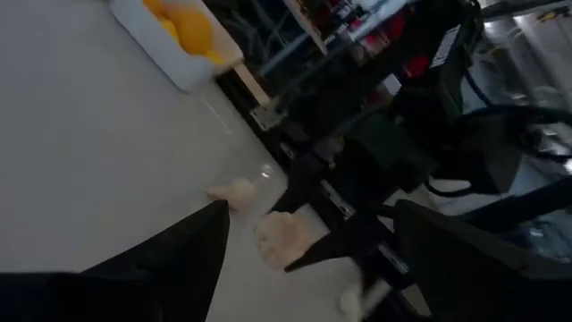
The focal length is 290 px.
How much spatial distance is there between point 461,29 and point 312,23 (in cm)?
276.0

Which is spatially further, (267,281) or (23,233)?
(267,281)

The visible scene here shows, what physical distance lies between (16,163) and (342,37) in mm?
2839

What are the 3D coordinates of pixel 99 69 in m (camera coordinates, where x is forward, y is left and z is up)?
(0.379, 0.249, 0.125)

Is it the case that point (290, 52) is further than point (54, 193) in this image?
Yes

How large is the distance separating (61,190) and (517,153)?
419mm

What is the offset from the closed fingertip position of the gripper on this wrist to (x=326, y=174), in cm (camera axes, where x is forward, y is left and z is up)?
(16.1, -2.6, 0.9)

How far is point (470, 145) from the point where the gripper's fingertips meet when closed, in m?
0.185

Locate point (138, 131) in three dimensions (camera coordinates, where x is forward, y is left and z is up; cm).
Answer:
(37.8, 19.6, 4.2)

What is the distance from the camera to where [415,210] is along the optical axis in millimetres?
94

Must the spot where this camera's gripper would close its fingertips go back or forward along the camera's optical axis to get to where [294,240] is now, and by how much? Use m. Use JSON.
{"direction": "forward", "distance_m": 0.121}

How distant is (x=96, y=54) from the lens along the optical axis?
0.387 metres

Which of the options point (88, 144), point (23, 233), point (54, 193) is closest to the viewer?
point (23, 233)

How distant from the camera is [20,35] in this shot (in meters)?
0.316

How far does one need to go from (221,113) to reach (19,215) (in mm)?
363

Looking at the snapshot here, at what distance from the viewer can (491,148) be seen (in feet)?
0.760

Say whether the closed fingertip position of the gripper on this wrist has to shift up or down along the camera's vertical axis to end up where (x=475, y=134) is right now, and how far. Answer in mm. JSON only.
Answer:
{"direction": "up", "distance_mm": 43}

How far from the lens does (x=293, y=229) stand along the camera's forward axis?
23.5 centimetres

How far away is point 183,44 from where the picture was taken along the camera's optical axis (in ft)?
1.551

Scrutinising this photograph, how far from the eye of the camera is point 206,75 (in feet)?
1.581

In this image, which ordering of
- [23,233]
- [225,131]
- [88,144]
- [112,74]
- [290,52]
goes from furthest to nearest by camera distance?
[290,52]
[225,131]
[112,74]
[88,144]
[23,233]

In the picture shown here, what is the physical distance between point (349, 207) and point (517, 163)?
151 mm

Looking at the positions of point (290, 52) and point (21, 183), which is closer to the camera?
point (21, 183)

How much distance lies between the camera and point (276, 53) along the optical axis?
3.185 meters

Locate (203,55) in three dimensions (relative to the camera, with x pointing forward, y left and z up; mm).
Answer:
(493, 145, 187)

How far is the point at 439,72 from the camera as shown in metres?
0.326

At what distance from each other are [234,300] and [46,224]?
21.6cm
